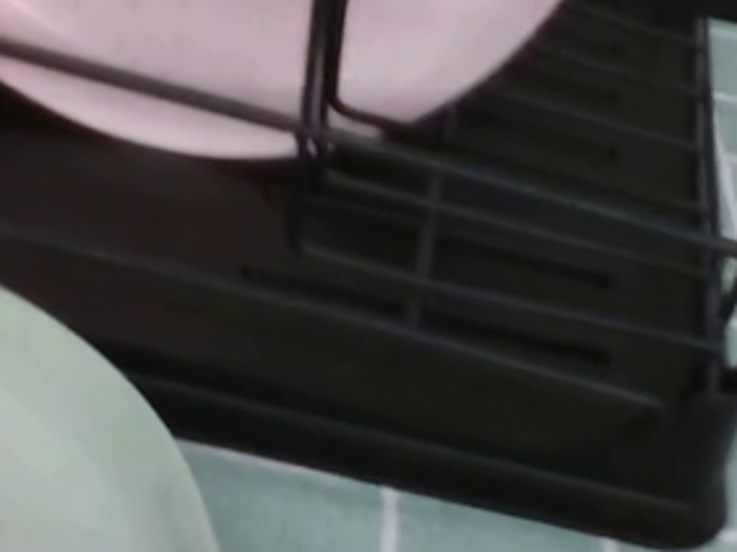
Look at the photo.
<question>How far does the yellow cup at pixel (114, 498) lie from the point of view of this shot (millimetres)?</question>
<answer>I can't find the yellow cup in this picture.</answer>
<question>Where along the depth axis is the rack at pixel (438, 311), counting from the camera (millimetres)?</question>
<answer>~388mm</answer>
